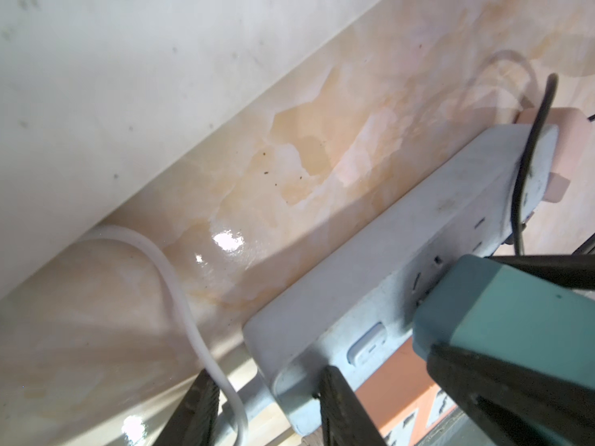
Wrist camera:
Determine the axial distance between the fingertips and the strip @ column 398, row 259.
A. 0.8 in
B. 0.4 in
A
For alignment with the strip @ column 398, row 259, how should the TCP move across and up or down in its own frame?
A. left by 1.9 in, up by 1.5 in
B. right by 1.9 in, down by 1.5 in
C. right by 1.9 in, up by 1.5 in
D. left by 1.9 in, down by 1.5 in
C
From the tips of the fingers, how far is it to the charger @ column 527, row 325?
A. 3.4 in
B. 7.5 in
A
